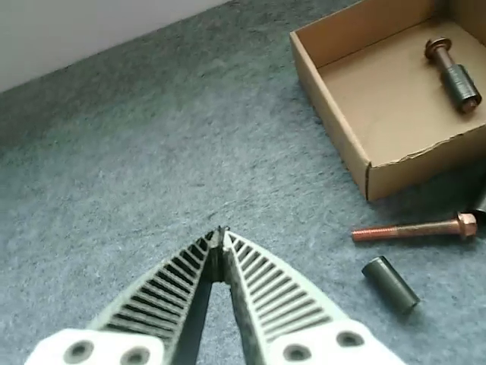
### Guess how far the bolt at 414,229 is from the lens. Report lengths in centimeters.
approximately 22.5 centimeters

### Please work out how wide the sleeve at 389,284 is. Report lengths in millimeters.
approximately 16 millimeters

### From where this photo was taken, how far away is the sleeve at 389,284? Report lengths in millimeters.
approximately 210 millimeters

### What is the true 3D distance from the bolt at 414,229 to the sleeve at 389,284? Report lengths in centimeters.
approximately 4.2 centimeters

